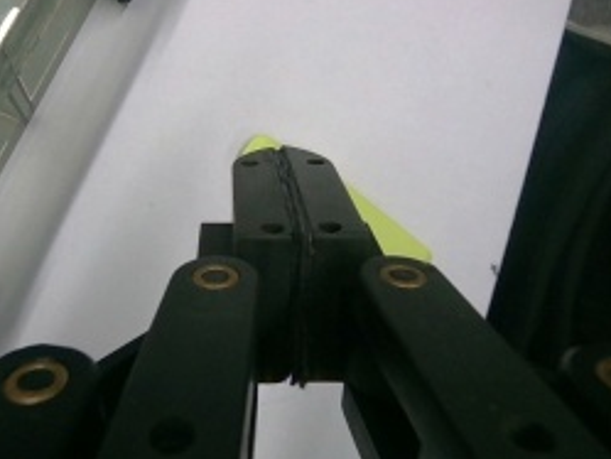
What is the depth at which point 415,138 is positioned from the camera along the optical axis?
183 millimetres

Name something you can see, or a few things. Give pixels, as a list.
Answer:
- clip (376, 222)

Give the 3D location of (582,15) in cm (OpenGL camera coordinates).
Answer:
(59.4, 46.4, -121.6)

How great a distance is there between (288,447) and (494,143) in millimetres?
121

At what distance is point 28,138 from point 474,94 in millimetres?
149

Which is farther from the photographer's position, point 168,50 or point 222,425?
point 168,50

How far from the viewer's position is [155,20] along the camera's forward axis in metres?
0.165

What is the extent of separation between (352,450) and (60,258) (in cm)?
10.2

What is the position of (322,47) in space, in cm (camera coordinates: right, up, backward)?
(0.5, 6.1, -18.0)

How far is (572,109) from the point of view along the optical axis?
281 mm

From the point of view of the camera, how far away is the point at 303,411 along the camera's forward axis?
0.158m

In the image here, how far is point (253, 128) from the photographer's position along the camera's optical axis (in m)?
0.168

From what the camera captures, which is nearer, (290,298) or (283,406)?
(290,298)

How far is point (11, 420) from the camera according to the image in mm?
50

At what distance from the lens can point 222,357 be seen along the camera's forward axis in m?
0.061

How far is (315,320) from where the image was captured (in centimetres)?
8.7
